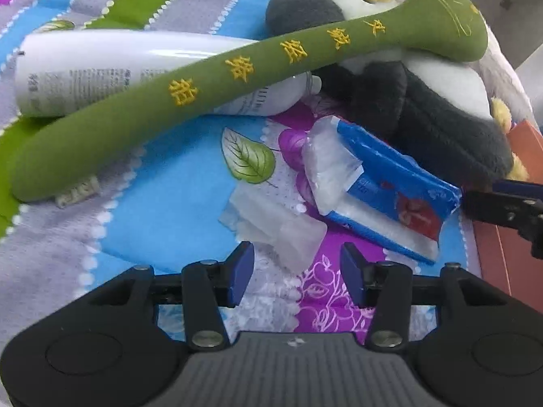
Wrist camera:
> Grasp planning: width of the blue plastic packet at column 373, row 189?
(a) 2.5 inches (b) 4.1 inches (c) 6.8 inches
(a) 2.5 inches
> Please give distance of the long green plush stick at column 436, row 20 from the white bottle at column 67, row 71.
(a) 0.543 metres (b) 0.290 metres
(b) 0.290 metres
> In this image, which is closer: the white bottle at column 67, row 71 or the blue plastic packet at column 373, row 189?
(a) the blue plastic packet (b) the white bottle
(b) the white bottle
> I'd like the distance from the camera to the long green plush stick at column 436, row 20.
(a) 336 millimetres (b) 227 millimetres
(b) 227 millimetres
